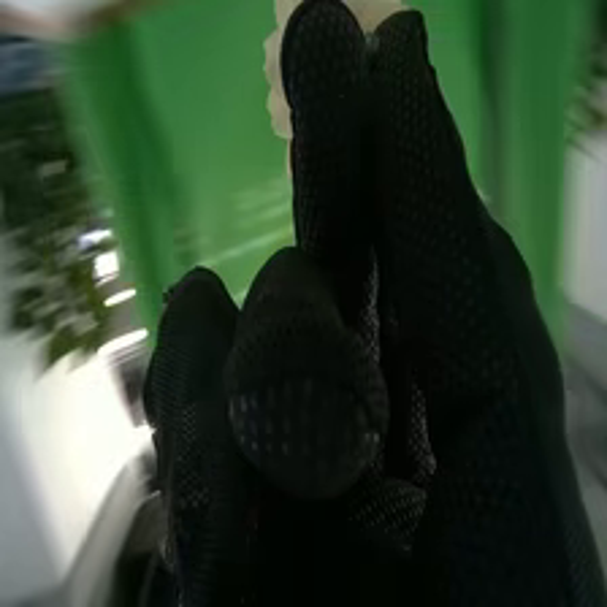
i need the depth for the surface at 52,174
2482 millimetres.
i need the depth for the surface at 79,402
2840 millimetres.
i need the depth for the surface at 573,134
1159 millimetres.
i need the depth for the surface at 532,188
1232 millimetres.
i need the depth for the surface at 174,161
1144 millimetres.
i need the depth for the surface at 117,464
3230 millimetres.
